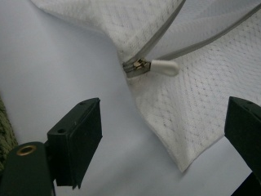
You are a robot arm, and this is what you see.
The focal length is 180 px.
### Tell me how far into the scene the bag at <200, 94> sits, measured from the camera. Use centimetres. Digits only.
15.8

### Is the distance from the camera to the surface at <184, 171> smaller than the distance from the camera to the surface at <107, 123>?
Yep.

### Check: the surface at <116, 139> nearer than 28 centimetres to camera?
Yep.

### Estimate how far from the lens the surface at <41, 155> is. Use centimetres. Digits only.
6.2

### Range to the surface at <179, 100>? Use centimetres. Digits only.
15.6

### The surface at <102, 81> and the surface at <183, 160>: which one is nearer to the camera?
surface at <183, 160>

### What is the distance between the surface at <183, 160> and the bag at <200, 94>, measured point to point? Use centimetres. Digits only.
6.3

